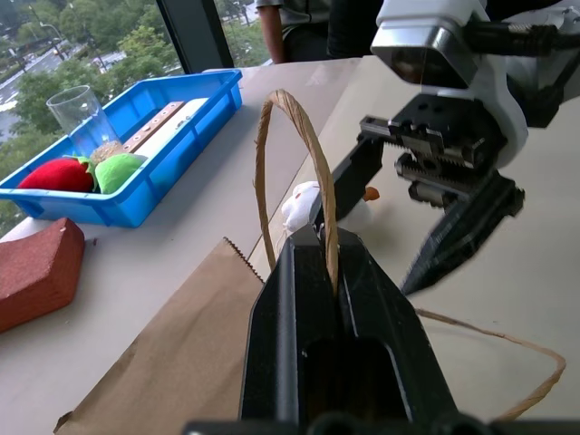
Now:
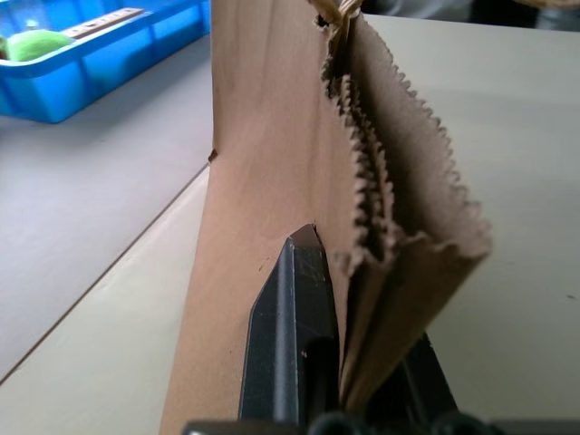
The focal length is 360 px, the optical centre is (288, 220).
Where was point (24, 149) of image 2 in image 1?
[119, 254]
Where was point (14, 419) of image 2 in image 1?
out of view
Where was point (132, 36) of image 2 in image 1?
[181, 142]
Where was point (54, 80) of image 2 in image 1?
[132, 197]
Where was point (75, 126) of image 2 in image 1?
[151, 228]
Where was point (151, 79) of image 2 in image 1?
[199, 170]
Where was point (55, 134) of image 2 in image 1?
[138, 238]
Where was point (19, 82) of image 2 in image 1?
[109, 204]
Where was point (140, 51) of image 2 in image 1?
[188, 149]
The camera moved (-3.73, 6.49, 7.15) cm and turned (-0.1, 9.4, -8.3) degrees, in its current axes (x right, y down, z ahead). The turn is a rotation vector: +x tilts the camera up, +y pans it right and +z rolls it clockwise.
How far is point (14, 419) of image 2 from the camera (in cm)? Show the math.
Same point in image 1: out of view, so can't triangulate
Depth ~ 14.0 cm
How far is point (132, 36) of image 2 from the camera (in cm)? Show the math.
Same point in image 1: (181, 142)
Lens distortion: small
Without the rotation = (181, 142) rotated by (0.1, -9.4, 8.3) degrees = (127, 116)
Shift in y = 116 - 36 = 80 px
Pixels from centre = 116 - 220 = -104 px
Depth = (focal length * move down - pixels from centre * move ahead) / shift = (360 * 6.49 - (-104) * 7.15) / 80 = (2336.4 - (-743.6)) / 80 = 3080 / 80 = 38.5 cm
